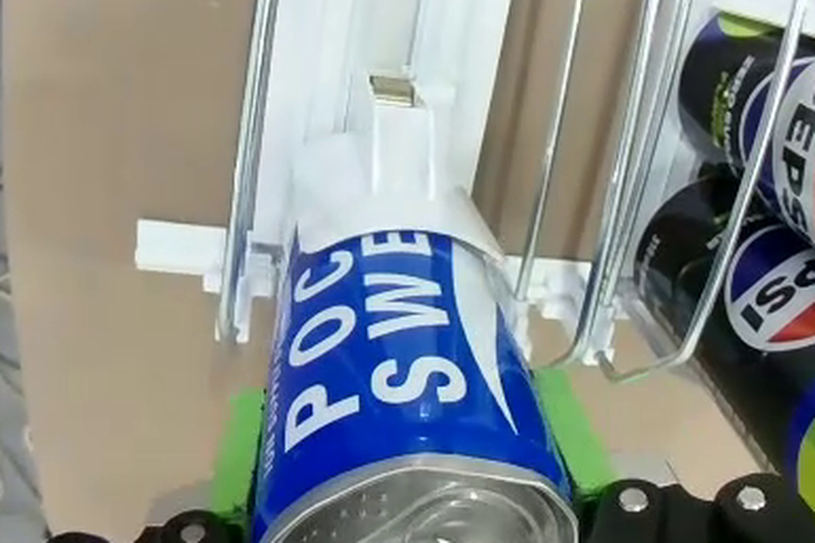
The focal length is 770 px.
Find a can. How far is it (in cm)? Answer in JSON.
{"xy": [414, 520], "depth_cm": 10.0}
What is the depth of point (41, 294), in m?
0.241
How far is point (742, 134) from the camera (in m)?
0.183
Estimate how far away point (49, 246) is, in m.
0.234
